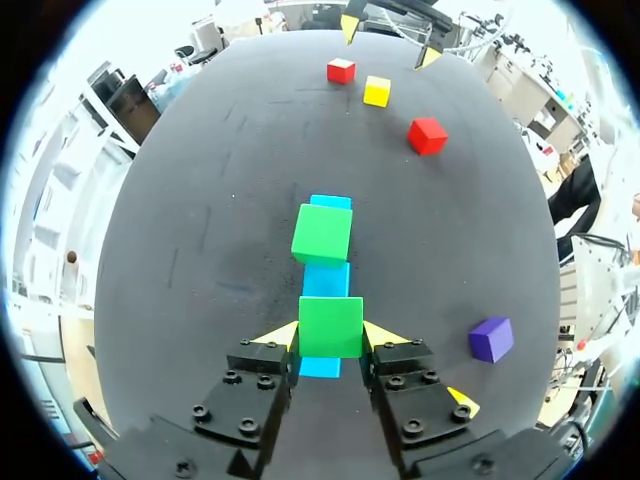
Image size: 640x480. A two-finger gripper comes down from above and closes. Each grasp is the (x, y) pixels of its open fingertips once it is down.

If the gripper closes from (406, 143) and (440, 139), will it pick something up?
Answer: Yes

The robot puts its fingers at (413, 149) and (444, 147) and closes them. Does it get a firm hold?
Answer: Yes

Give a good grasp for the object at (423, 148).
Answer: [[404, 151], [448, 142]]

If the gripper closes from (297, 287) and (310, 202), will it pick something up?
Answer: Yes

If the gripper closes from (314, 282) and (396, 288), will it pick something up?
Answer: No

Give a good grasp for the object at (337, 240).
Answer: [[286, 240], [362, 251]]

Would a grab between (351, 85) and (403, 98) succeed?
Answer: Yes

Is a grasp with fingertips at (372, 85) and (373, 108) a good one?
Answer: Yes

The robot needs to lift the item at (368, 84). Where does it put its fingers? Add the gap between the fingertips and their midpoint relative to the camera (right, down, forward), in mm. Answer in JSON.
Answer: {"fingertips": [[356, 92], [395, 100]], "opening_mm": 53, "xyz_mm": [61, -197, 224]}

